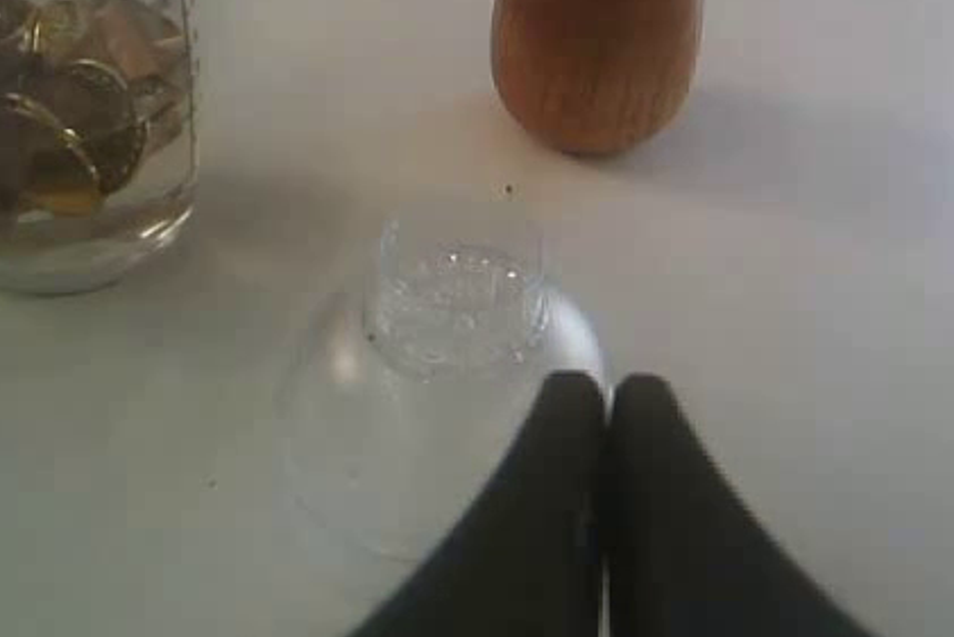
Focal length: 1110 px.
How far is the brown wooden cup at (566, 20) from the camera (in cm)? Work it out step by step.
True size ≈ 7.3 cm
Edge pixels: (494, 12), (699, 35)
Size in pixels = √((699 − 494)² + (35 − 12)²) = 206 px
Depth = focal length × true size ÷ size in pixels = 1110 × 7.3 ÷ 206 = 39.3 cm
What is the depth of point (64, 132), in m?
0.294
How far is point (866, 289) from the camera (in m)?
0.378
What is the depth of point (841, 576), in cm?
28.8
